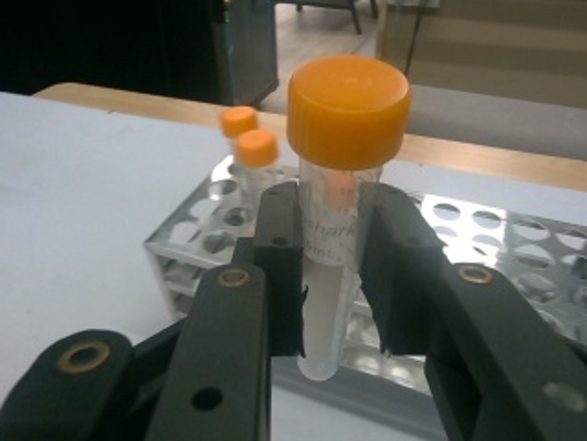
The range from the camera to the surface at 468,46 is 1334 mm.
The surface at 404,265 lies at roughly 72 mm from the camera.
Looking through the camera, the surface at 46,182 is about 405 mm away.
